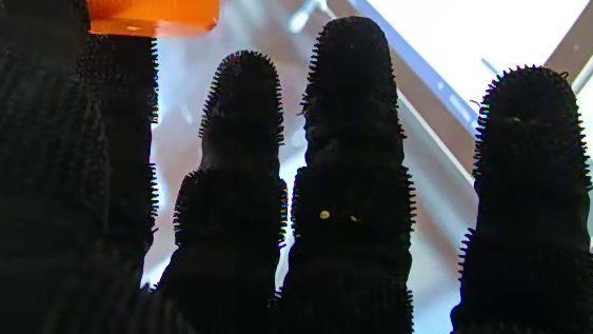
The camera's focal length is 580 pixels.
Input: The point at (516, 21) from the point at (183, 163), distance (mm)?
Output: approximately 557 millimetres
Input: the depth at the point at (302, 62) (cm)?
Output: approximately 88.5 centimetres
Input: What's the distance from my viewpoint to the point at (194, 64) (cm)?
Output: approximately 103.5 centimetres
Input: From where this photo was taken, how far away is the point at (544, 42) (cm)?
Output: approximately 68.8 centimetres
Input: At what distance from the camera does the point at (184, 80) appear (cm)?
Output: approximately 103.5 centimetres
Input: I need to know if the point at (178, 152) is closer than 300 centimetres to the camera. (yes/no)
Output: yes
